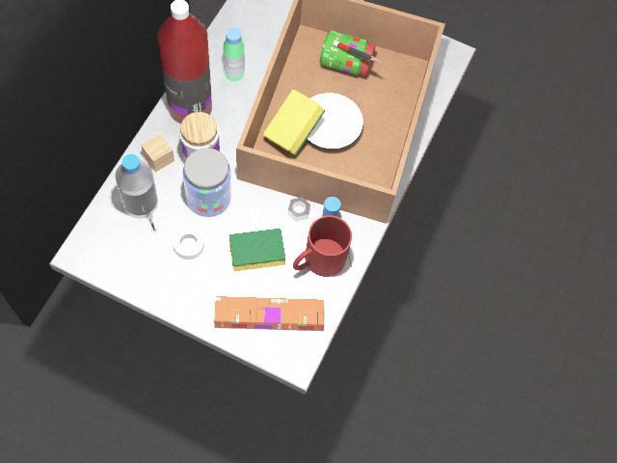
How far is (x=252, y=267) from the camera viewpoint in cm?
162.3

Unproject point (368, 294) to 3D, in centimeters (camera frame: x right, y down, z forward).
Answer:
(15.6, 16.3, 228.5)

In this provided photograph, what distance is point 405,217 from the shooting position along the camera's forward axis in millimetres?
2384

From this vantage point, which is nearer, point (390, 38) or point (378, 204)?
point (378, 204)

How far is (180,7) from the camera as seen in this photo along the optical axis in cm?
148.5

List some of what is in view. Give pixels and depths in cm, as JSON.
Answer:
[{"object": "box", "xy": [269, 313], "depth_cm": 156.5}]

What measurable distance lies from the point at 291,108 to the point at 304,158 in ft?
0.335

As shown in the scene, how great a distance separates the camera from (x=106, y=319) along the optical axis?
2.212 m

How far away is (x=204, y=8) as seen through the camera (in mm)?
2628

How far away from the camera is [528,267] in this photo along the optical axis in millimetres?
2346

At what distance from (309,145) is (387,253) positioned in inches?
26.22

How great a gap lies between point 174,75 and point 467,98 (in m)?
1.191

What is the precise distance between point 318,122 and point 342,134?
54mm

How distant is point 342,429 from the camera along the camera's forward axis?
2.137 metres

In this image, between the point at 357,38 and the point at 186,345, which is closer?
the point at 357,38

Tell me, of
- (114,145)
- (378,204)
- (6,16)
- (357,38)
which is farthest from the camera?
(114,145)

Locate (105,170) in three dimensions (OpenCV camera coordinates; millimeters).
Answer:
(-506, -153, 2202)

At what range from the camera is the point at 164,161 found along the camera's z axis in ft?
5.546
